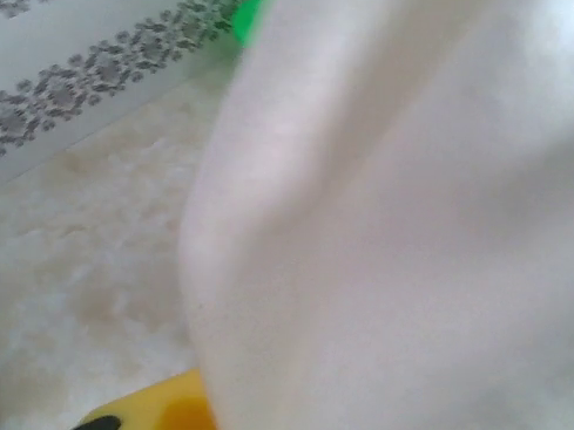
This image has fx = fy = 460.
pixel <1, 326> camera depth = 426 millimetres
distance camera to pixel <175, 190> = 512 millimetres
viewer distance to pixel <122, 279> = 452 millimetres
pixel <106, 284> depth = 449 millimetres
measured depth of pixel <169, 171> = 526 millimetres
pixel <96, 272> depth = 456 millimetres
